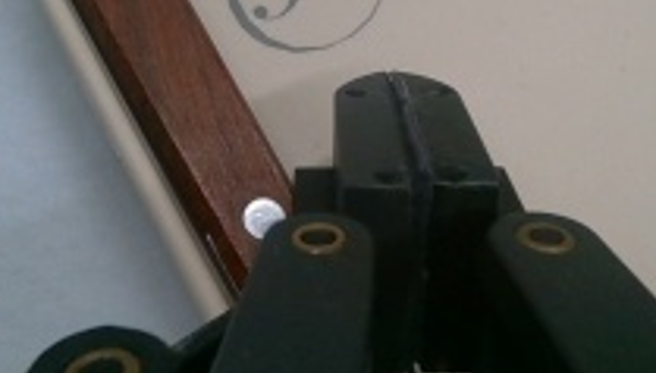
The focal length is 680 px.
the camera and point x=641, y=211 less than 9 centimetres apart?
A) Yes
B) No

B

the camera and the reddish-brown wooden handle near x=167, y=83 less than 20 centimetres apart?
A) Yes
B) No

A

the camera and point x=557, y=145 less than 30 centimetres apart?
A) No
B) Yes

B

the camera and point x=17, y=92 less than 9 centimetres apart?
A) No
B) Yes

A

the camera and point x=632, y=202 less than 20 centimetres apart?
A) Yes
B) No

A

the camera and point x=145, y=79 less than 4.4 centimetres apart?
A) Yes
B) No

B

